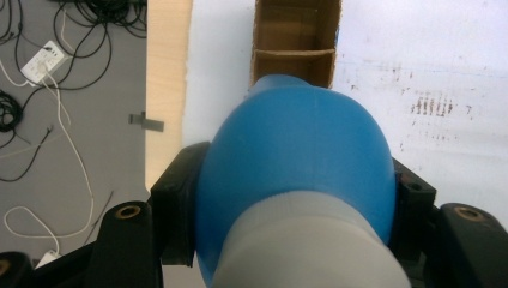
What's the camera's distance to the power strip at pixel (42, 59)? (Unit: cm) Approximately 116.6 cm
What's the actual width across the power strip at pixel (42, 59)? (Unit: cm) Approximately 10.7 cm
